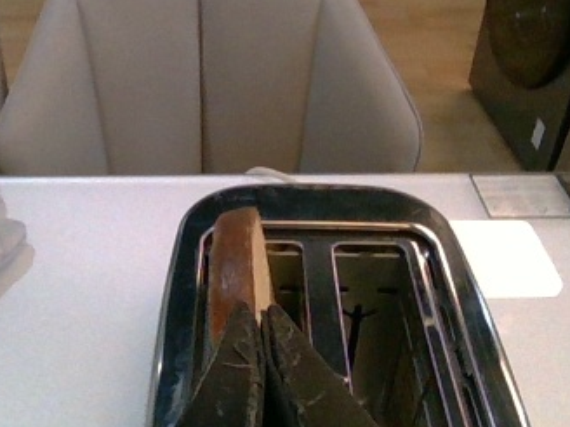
(1) What's the range from the camera to the toaster near (483, 354)?
Solution: Around 315 millimetres.
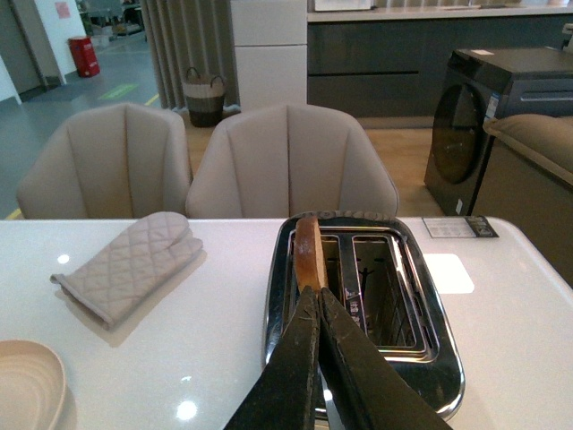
(2) What's the range from the camera to point (158, 259)?
Solution: Around 607 millimetres.
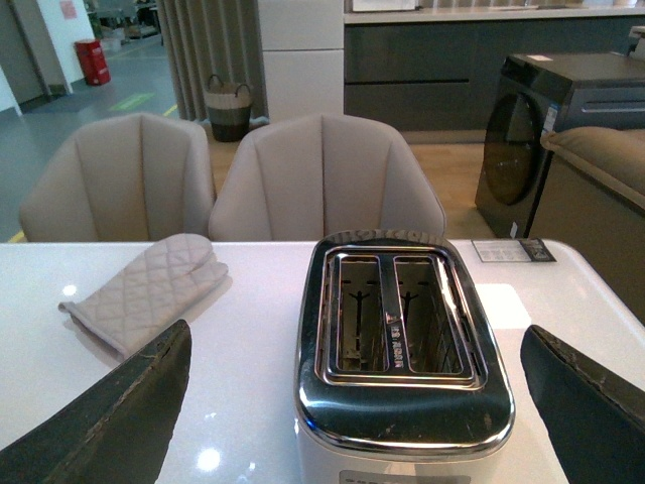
(3) What's the range from the camera to the toaster near (403, 404)?
Solution: Around 255 millimetres.
